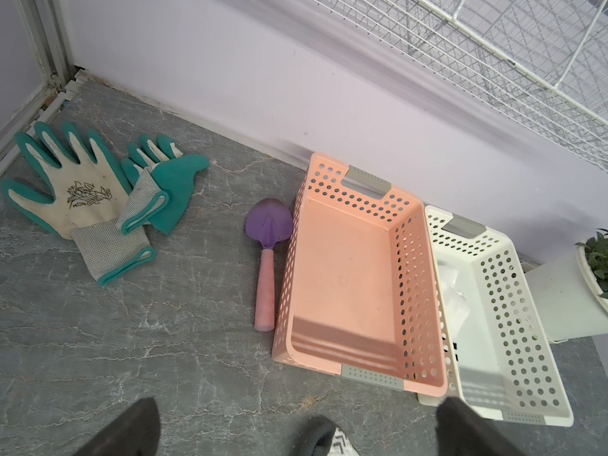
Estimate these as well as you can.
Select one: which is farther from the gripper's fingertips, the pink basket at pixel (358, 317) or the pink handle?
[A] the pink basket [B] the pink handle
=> A
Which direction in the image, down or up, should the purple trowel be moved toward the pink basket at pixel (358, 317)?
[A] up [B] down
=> B
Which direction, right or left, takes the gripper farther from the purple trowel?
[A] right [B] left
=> A
